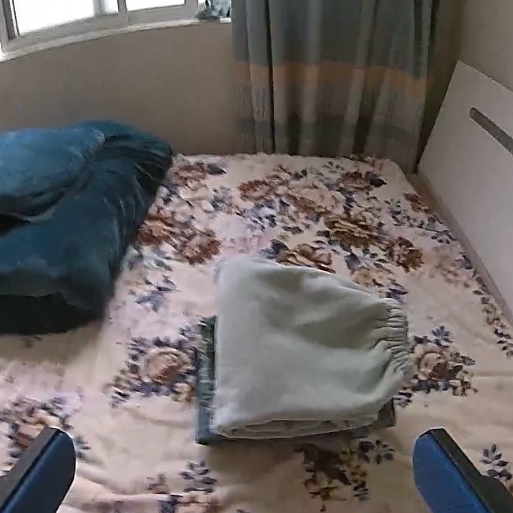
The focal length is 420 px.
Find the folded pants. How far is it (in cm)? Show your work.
Pixel: (301, 350)
Edges: (216, 346), (409, 352)
Apparent size = √((409 - 216)² + (352 - 346)²) = 193 px
True size ≈ 28.3 cm
Depth = focal length × true size / apparent size = 420 × 28.3 / 193 = 61.6 cm
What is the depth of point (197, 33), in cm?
131.0
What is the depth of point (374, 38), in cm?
122.7
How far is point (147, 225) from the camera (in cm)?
117.4
